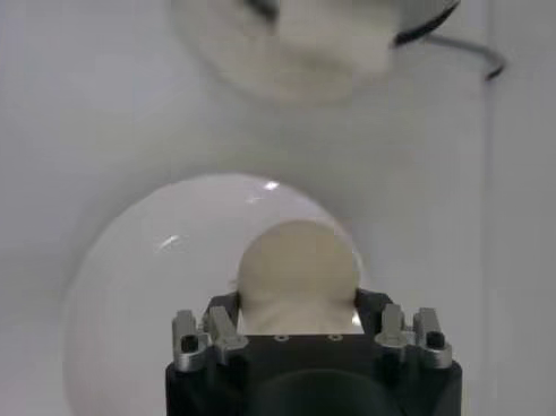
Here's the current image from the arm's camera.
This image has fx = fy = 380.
(1) How far is the surface at (50, 282) from where the picture was taken?
Solution: roughly 35.1 cm
(2) Pick the nearer of the surface at (437, 243) and the surface at (74, 304).
Solution: the surface at (74, 304)
(3) Quick one: depth of the surface at (195, 35)?
Solution: roughly 41.0 cm
(4) What's the z-distance of the surface at (49, 231) from the camera?
Solution: roughly 35.5 cm
(5) what depth is the surface at (108, 50) at
Solution: roughly 38.6 cm
(6) What is the distance between the camera and the surface at (184, 187)?
Solution: roughly 36.9 cm
